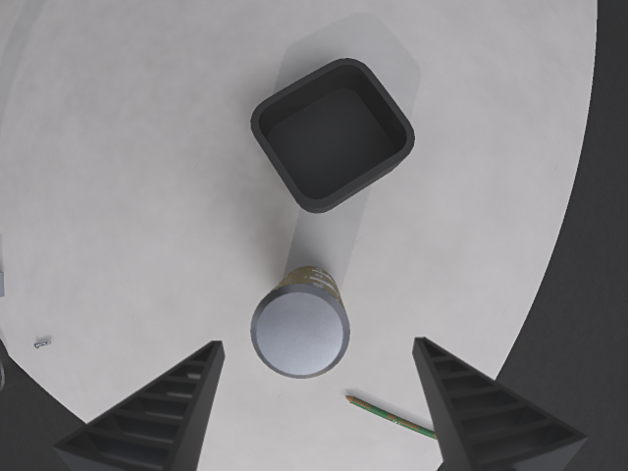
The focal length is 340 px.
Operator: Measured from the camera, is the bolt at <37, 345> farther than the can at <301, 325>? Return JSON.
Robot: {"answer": true}
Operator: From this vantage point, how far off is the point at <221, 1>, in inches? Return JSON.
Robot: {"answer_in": 12.2}
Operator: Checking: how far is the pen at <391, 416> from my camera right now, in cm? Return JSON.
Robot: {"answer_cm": 29.2}
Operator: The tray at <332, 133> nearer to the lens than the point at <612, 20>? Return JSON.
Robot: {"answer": true}
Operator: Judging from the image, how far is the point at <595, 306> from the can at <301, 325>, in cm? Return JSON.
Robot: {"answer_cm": 166.1}
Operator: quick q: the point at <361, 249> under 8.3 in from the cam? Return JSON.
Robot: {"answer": false}
